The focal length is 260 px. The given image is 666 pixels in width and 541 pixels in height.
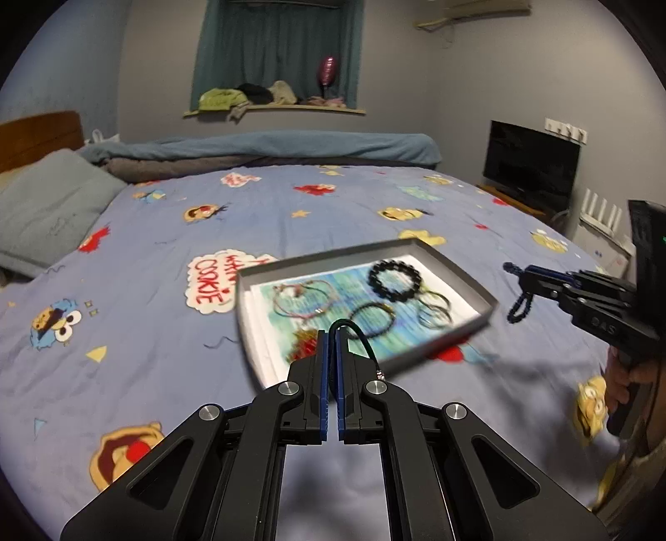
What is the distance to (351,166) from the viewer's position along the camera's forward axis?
1.117 m

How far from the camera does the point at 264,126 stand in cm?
188.5

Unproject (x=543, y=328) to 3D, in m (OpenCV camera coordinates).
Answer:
(0.309, 0.079, 0.276)

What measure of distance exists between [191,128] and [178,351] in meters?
2.177

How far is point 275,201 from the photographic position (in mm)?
648

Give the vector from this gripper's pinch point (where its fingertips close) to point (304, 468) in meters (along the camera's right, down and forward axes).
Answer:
(-0.022, 0.115, 0.026)

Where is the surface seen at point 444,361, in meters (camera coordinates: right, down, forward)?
(0.120, 0.093, 0.248)

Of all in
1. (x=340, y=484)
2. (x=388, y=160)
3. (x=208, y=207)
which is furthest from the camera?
(x=388, y=160)

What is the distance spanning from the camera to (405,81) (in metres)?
1.924

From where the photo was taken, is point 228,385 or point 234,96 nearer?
point 228,385

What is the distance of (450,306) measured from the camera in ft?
1.070

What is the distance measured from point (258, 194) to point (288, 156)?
45.5 centimetres

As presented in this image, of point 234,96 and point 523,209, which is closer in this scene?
point 523,209

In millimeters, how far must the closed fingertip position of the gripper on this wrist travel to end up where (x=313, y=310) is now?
184

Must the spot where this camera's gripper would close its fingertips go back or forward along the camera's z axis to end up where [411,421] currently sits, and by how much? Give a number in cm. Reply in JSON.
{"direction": "back", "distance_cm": 6.9}

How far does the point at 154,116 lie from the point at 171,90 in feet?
0.861

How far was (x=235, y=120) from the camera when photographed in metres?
1.769

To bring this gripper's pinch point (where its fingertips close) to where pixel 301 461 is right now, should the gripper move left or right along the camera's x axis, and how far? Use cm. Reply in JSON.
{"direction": "left", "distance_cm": 2.4}

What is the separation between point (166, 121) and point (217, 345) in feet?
7.358

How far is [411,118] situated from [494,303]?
8.402ft

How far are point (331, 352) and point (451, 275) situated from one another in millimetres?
311

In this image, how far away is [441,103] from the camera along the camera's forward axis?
6.115 ft

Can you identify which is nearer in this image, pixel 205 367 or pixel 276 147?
pixel 205 367

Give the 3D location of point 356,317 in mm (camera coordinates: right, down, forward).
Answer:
(29, 51, 306)

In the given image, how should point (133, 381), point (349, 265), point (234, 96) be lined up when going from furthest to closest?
1. point (234, 96)
2. point (349, 265)
3. point (133, 381)

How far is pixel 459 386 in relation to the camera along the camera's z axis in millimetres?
219

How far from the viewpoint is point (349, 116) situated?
2.048 m
